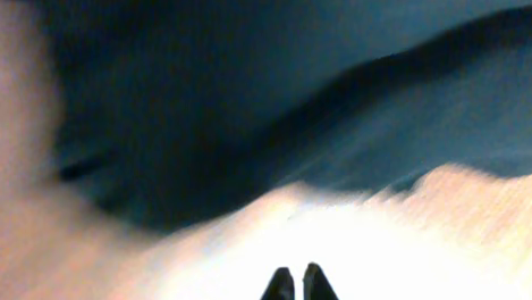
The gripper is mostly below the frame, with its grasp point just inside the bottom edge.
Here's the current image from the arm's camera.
Q: The black garment at (336, 72) within 200 mm of the fingers' ends? Return a boolean.
A: True
